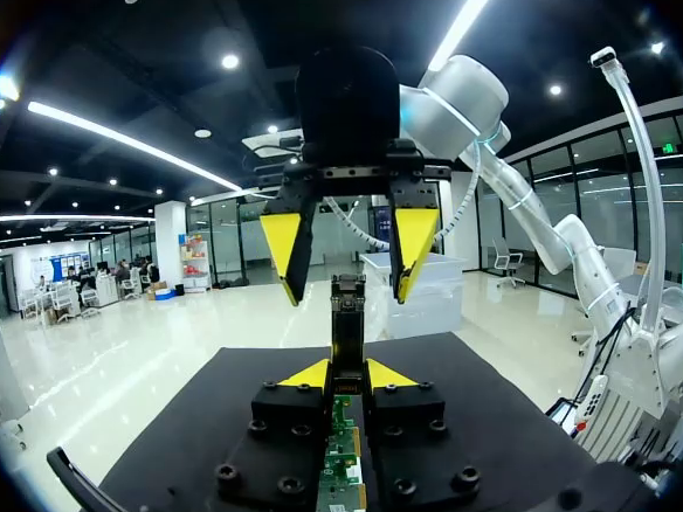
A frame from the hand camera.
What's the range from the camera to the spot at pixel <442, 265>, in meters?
Around 2.347 meters

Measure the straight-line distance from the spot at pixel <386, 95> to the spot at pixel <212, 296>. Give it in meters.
Around 5.565 meters

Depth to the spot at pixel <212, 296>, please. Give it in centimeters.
Around 481.1 centimeters

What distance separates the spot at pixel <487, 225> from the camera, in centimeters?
Around 495.5 centimeters

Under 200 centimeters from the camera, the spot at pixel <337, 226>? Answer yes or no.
No

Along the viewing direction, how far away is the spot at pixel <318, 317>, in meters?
Around 3.247 meters

